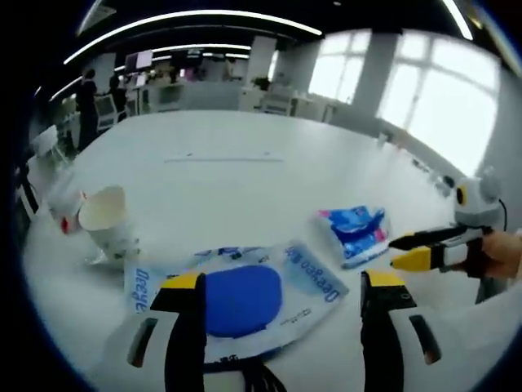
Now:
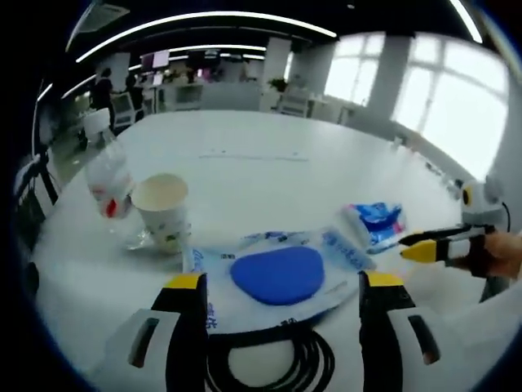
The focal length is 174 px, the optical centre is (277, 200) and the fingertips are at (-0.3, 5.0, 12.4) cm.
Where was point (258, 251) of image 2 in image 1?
[210, 271]
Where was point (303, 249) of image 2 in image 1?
[259, 268]
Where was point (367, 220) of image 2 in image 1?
[341, 231]
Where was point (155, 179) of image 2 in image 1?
[101, 194]
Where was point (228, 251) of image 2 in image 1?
[175, 271]
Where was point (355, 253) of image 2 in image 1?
[323, 273]
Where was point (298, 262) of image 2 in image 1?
[254, 285]
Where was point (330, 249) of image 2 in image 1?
[293, 268]
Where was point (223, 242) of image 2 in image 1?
[170, 261]
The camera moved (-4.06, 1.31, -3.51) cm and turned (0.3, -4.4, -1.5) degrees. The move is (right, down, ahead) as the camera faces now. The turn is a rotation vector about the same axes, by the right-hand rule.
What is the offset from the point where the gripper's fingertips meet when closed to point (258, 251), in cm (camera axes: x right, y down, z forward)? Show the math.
Same point in image 1: (210, 271)
Lens distortion: too large to triangulate
Depth by eye ≈ 20.3 cm
Right of the camera ≈ -2.2 cm
Down from the camera ≈ 6.2 cm
From the fingertips = (right, down, depth) − fingertips = (-2.2, 6.2, 20.3) − (-0.3, 5.0, 12.4) = (-1.9, 1.2, 7.9) cm
Is that point where the fingertips would close? no
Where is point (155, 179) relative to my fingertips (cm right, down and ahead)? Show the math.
Same point in image 1: (101, 194)
Lens distortion: too large to triangulate
Depth by eye ≈ 17.0 cm
Right of the camera ≈ -14.7 cm
Down from the camera ≈ -2.6 cm
From the fingertips = (right, down, depth) − fingertips = (-14.7, -2.6, 17.0) − (-0.3, 5.0, 12.4) = (-14.4, -7.6, 4.6) cm
Is that point where the fingertips would close? no
